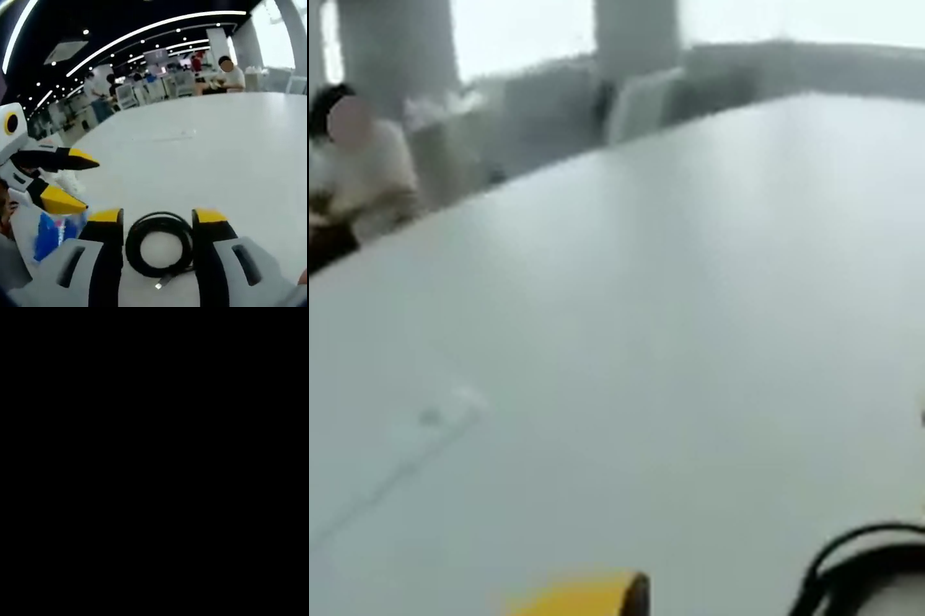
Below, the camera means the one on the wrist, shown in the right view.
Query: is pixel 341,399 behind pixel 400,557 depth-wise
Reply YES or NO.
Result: YES
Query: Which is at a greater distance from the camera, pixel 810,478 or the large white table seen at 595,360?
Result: the large white table seen at 595,360
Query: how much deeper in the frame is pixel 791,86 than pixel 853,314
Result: about 181.2 cm
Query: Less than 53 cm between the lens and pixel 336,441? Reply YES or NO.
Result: YES
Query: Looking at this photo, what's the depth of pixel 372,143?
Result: about 196.2 cm
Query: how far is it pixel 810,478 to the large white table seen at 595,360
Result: about 20.7 cm
